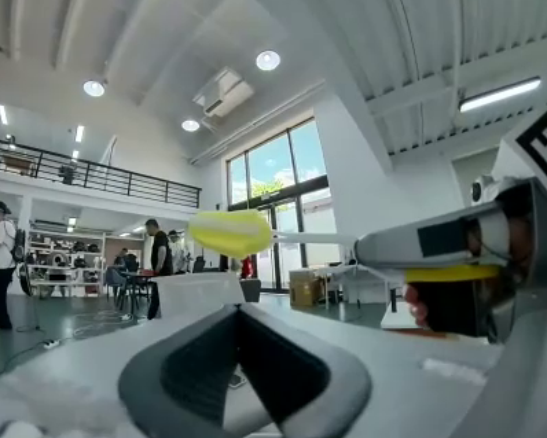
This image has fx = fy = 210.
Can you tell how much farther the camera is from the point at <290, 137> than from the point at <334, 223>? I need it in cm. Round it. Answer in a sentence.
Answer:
Seen from the camera, the point at <290, 137> lies further off than the point at <334, 223> by about 73cm.
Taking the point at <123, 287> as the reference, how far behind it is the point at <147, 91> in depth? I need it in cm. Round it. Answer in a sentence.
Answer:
The additional distance from the camera to the point at <147, 91>, beyond the point at <123, 287>, is 121cm.
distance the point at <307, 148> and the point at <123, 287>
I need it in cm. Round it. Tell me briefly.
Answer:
Straight-line distance, the point at <307, 148> to the point at <123, 287>: 516cm.
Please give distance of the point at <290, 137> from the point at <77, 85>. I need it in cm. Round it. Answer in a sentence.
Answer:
In the real scene, the point at <290, 137> and the point at <77, 85> are separated by 608cm, point to point.
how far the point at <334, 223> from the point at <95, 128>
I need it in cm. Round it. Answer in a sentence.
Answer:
A straight line from the point at <334, 223> to the point at <95, 128> would be 659cm long.
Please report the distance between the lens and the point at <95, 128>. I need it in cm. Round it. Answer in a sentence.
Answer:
The range from the camera to the point at <95, 128> is 398cm.
